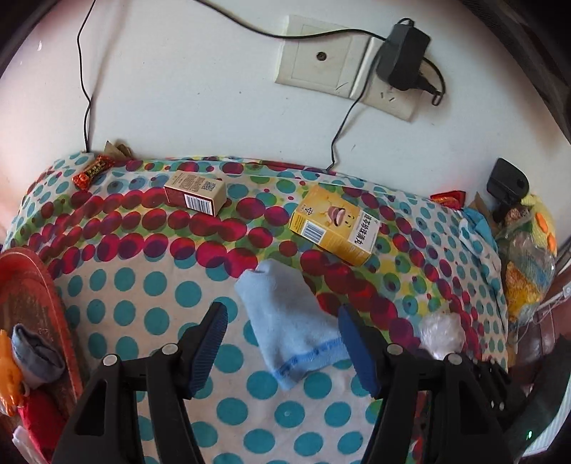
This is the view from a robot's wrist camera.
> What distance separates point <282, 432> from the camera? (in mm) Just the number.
127
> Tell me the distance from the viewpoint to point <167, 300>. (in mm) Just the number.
169
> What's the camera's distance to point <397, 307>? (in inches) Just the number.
8.0
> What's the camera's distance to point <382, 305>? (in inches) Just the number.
7.9
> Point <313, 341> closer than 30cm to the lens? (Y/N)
Y.
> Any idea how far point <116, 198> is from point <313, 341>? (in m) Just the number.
0.272
